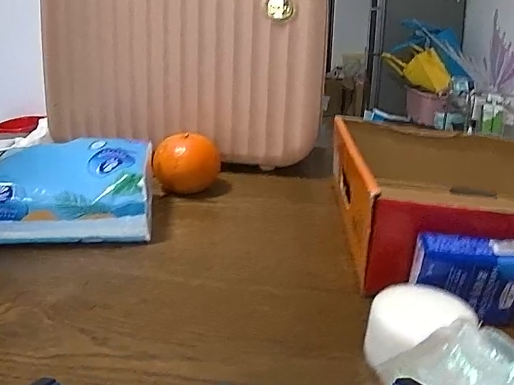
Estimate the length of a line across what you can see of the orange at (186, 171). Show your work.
Actual size ≈ 5.9 cm
Opposite edges: (186, 132), (186, 194)
Apparent size = 194 - 132 = 62 px
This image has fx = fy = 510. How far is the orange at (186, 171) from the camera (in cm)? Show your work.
Depth = focal length · actual size / apparent size = 510 · 5.9 / 62 = 48.5 cm
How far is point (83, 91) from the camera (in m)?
0.51
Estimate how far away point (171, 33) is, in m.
0.47
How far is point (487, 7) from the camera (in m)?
2.16
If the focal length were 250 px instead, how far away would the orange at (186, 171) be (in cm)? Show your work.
Depth = focal length · actual size / apparent size = 250 · 5.9 / 62 = 23.8 cm
